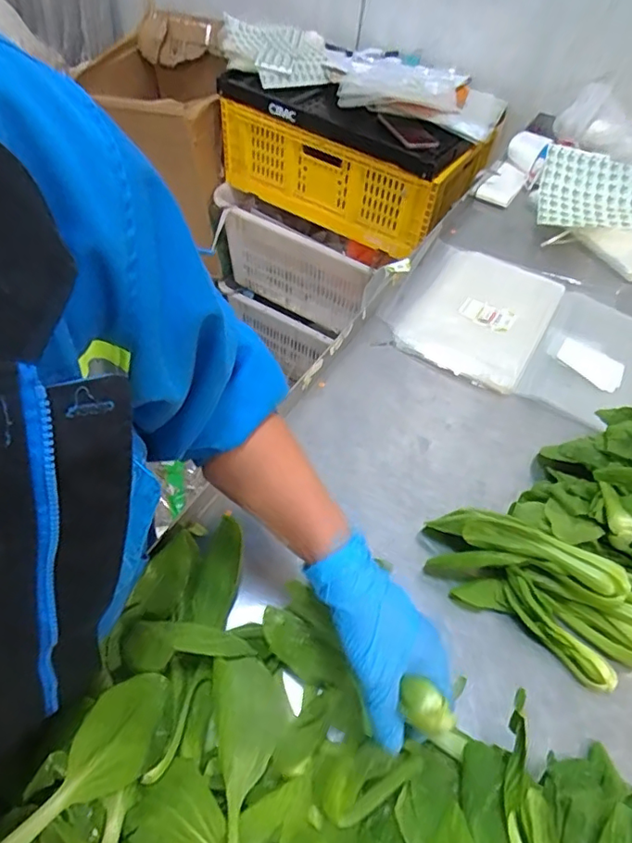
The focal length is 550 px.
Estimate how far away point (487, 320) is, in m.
0.834
